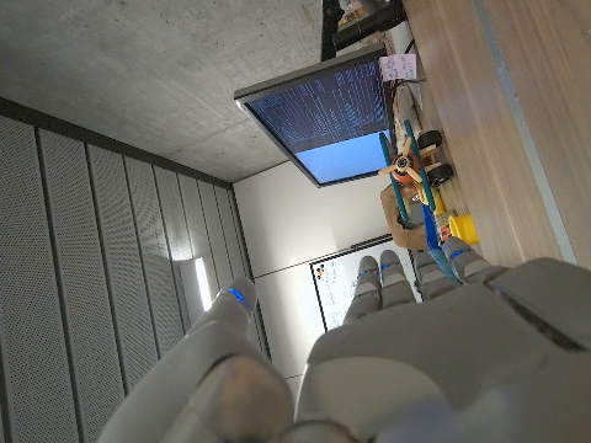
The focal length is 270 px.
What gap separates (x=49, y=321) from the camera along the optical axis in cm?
122.2

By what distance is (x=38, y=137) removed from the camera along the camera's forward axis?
144.0 cm

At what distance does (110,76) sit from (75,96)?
8.33 inches

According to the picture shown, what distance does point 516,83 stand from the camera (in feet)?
0.73

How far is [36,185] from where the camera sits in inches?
53.53

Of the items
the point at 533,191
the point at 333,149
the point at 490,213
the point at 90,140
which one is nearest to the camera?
the point at 533,191

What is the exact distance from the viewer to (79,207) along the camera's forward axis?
1482 mm

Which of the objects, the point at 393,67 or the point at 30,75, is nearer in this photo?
the point at 393,67

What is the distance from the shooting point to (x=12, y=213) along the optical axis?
4.113 ft

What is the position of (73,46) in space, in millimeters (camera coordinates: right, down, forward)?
(-829, -609, 1206)

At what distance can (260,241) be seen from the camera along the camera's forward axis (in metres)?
2.60

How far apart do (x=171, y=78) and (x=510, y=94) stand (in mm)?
1516

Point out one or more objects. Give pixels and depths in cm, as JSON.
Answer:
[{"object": "lit monitor", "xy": [315, 117], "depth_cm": 77.4}, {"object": "wooden toy", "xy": [414, 174], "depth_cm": 65.2}]

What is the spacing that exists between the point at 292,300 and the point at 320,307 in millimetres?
397

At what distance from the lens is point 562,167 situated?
188 millimetres

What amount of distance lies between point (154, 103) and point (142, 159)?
470 millimetres

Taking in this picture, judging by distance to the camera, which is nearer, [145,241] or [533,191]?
[533,191]

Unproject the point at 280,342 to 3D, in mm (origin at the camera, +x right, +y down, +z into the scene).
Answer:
(-123, 989, 2413)
